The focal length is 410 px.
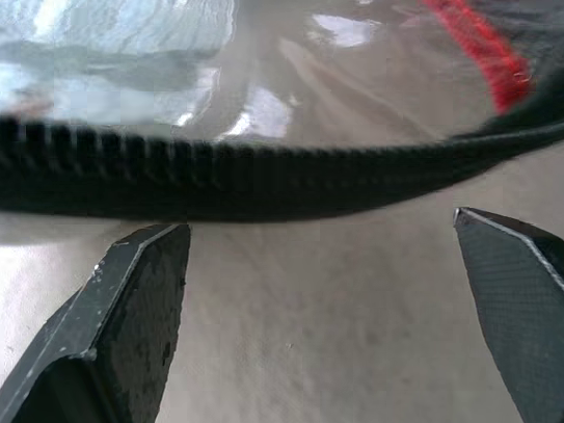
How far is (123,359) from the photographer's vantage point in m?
0.06

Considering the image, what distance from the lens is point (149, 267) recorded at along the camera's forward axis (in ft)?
0.23

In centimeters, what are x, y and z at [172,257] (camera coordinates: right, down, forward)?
(-2.2, 0.9, 8.2)

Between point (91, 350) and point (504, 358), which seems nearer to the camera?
point (91, 350)

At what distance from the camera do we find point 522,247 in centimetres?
7.4

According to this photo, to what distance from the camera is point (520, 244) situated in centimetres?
7.5

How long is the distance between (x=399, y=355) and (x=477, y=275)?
4.1 centimetres

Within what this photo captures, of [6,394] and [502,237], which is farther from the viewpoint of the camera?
[502,237]

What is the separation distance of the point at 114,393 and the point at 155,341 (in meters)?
0.01

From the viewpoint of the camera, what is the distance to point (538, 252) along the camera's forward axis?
0.230ft

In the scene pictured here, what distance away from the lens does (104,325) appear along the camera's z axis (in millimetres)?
59

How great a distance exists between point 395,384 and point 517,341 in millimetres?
51

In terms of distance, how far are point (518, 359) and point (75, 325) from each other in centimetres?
7.6

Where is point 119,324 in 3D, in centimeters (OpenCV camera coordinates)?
(-2.4, 1.7, 6.2)

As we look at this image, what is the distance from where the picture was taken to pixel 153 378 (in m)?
0.07

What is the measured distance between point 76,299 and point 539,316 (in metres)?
0.08

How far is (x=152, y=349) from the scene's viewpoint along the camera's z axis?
74 mm

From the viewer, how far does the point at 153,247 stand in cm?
7.4

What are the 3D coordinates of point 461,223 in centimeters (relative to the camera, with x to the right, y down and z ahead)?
(4.5, 0.3, 10.1)

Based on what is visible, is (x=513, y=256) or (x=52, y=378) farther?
(x=513, y=256)

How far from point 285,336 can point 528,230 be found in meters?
0.08
